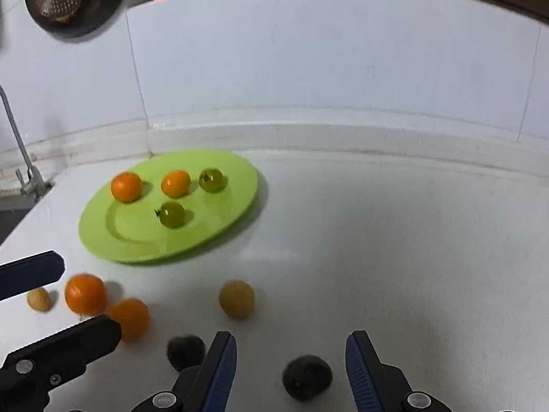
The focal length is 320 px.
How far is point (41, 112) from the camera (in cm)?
42.2
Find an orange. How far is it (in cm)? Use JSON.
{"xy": [131, 314], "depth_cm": 21.3}
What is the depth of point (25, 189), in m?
0.40
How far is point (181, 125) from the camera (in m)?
0.44
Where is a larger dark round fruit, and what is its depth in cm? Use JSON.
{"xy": [307, 375], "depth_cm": 17.7}
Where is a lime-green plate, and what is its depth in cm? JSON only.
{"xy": [119, 232], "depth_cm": 31.4}
